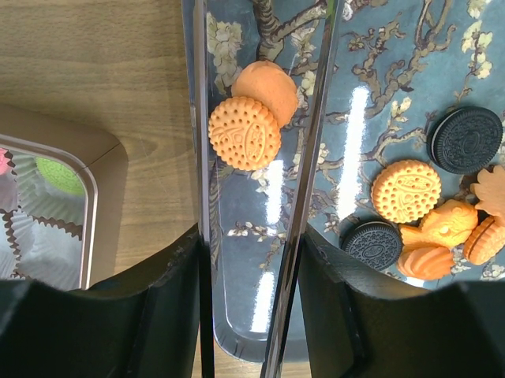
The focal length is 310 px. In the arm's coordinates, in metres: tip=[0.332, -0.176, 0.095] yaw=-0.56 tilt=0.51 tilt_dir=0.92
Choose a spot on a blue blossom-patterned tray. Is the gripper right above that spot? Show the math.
Blue blossom-patterned tray: pixel (416, 59)
Spot straight below the gripper: (247, 176)
Error right in the picture: about 0.110 m
Error up in the picture: about 0.077 m
Picture right, in the arm's axes = (cos(yaw), sin(yaw)) = (cos(-0.56), sin(-0.56)) = (0.847, -0.531)
Picture up, in the arm's axes = (-sin(yaw), cos(yaw)) = (0.531, 0.847)
Move = error right * picture right + error up * picture up = 0.110 * (0.847, -0.531) + 0.077 * (0.531, 0.847) = (0.134, 0.007) m
Goal = tip + move = (0.332, -0.176) + (0.134, 0.007) = (0.466, -0.169) m
Distance to move = sqrt(0.134^2 + 0.007^2) = 0.134 m
Lined up (within 0.02 m)? 0.134 >= 0.02, so no
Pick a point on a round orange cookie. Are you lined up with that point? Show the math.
Round orange cookie: pixel (245, 134)
Spot straight below the gripper: (247, 176)
Error right in the picture: about -0.001 m
Error up in the picture: about 0.035 m
Picture right, in the arm's axes = (cos(yaw), sin(yaw)) = (cos(-0.56), sin(-0.56)) = (0.847, -0.531)
Picture up, in the arm's axes = (-sin(yaw), cos(yaw)) = (0.531, 0.847)
Move = error right * picture right + error up * picture up = -0.001 * (0.847, -0.531) + 0.035 * (0.531, 0.847) = (0.018, 0.030) m
Goal = tip + move = (0.332, -0.176) + (0.018, 0.030) = (0.350, -0.146) m
Distance to move = sqrt(0.018^2 + 0.030^2) = 0.035 m
Lined up (within 0.02 m)? 0.035 >= 0.02, so no
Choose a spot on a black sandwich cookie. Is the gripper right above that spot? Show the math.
Black sandwich cookie: pixel (465, 142)
Spot straight below the gripper: (247, 176)
Error right in the picture: about 0.147 m
Error up in the picture: about 0.026 m
Picture right, in the arm's axes = (cos(yaw), sin(yaw)) = (cos(-0.56), sin(-0.56)) = (0.847, -0.531)
Picture up, in the arm's axes = (-sin(yaw), cos(yaw)) = (0.531, 0.847)
Move = error right * picture right + error up * picture up = 0.147 * (0.847, -0.531) + 0.026 * (0.531, 0.847) = (0.138, -0.056) m
Goal = tip + move = (0.332, -0.176) + (0.138, -0.056) = (0.470, -0.232) m
Distance to move = sqrt(0.138^2 + (-0.056)^2) = 0.149 m
Lined up (within 0.02 m)? 0.149 >= 0.02, so no
